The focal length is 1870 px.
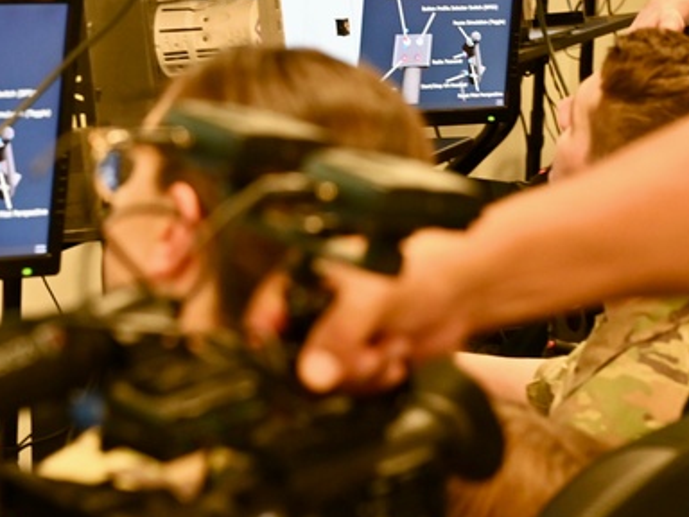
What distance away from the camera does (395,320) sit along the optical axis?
3.50 feet

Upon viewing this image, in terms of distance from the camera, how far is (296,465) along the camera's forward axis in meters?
0.97

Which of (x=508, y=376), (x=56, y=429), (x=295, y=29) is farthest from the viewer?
(x=295, y=29)

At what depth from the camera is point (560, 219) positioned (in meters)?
1.16

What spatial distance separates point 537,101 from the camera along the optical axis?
4347mm

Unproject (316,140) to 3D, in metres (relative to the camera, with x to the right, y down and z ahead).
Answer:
(-0.02, -0.07, 1.06)

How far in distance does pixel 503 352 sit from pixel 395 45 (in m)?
0.61

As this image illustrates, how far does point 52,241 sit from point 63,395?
1.55 m

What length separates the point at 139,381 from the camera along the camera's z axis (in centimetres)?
99

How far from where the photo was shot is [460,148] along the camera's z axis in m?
3.61

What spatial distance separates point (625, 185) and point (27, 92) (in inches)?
59.7

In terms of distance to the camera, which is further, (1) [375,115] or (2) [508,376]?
(2) [508,376]

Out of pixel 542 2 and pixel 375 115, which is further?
pixel 542 2

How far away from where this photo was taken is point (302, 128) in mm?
1084

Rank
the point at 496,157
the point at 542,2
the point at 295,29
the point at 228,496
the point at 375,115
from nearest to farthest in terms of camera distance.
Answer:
1. the point at 228,496
2. the point at 375,115
3. the point at 295,29
4. the point at 542,2
5. the point at 496,157

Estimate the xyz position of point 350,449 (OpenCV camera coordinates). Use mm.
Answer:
(4, 101, 1004)

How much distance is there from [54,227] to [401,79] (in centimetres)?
109

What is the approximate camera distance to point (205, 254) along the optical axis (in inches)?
43.0

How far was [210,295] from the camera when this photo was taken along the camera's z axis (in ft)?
3.94

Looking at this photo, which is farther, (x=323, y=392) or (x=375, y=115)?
(x=375, y=115)

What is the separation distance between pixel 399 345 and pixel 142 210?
0.19 m

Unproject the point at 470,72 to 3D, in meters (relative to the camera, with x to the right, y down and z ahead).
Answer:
(0.24, -0.36, 3.60)

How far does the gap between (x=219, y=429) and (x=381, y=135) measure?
589 millimetres
